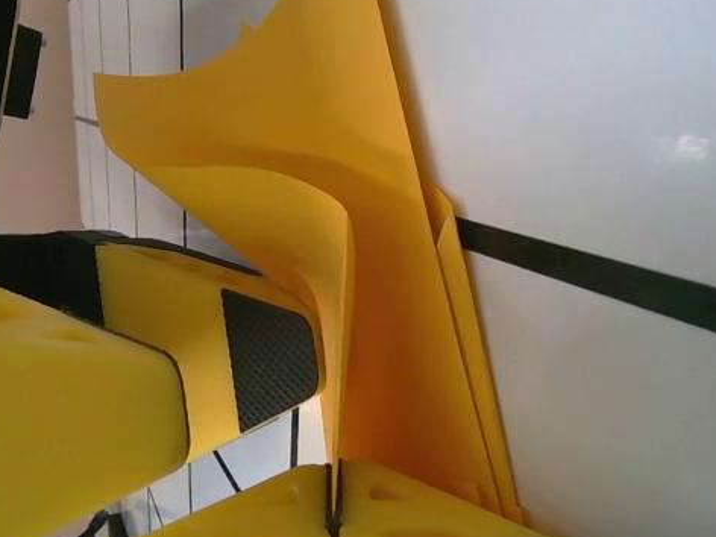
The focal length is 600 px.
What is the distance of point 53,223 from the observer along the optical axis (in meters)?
0.582

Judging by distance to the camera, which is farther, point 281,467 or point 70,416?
point 281,467

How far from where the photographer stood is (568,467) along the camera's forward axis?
70 millimetres

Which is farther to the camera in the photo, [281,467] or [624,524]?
[281,467]

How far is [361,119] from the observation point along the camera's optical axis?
0.097m

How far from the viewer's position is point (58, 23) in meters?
0.544

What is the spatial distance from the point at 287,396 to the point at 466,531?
0.052 meters

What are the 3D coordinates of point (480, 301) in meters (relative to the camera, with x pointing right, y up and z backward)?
(0.016, -0.004, -0.081)

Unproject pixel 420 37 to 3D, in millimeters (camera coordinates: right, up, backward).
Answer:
(9, 33, -87)

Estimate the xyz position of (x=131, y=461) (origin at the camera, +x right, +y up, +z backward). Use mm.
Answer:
(-29, -24, -73)

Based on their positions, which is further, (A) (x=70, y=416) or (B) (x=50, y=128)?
(B) (x=50, y=128)

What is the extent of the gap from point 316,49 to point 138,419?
7.0cm

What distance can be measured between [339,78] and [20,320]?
0.062 meters

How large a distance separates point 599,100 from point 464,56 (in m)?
0.023

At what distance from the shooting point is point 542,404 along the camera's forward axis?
0.073 meters

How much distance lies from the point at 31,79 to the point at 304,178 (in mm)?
85

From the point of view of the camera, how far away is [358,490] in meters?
0.079

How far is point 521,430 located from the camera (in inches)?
2.99

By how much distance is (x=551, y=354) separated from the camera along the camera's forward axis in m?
0.071

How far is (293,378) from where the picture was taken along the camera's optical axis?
0.370 feet

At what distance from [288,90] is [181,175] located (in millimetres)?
31

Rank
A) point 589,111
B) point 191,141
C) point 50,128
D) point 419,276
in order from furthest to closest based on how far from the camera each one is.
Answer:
1. point 50,128
2. point 191,141
3. point 419,276
4. point 589,111

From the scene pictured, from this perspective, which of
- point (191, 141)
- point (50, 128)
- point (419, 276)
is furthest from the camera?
point (50, 128)
